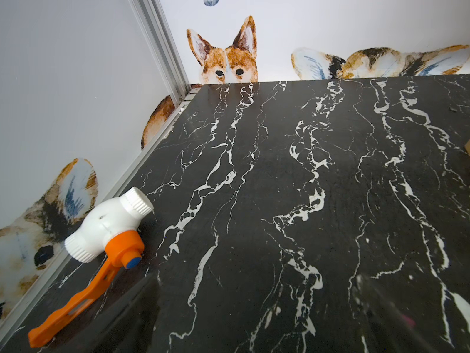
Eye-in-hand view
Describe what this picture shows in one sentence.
A white plastic valve with an orange handle lies on a black surface with white marble veins, beside pale walls decorated with painted animals.
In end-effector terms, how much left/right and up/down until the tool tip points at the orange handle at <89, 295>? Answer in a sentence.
Pointing the fingers straight at the orange handle at <89, 295> calls for a shift of 5.4 inches to the left and 2.6 inches down.
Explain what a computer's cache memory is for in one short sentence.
Cache memory keeps frequently used data close to the processor so it can be accessed quickly.
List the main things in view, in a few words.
White and orange valve, black marbled surface, animal pictures
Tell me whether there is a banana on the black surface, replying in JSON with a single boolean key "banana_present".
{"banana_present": false}
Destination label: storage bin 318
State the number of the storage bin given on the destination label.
The destination is storage bin 318.
